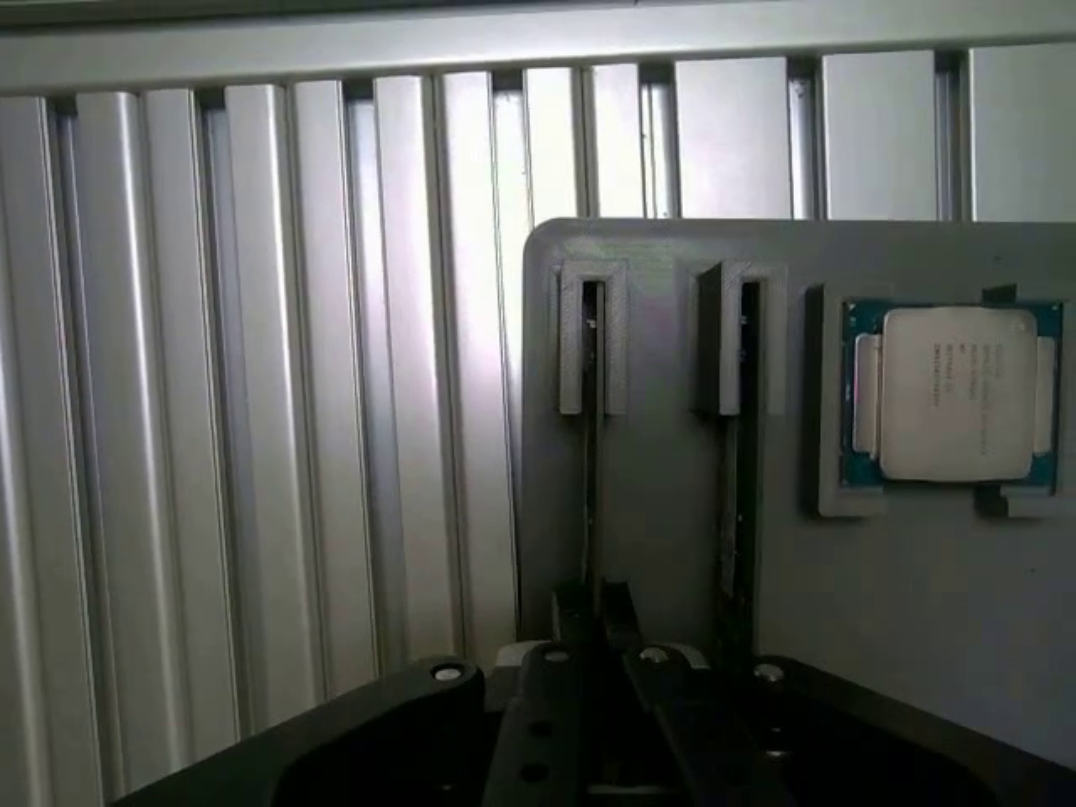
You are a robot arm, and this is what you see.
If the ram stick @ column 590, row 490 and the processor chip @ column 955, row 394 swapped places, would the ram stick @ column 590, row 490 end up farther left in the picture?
No
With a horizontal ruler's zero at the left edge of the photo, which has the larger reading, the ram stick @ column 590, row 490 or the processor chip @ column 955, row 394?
The processor chip
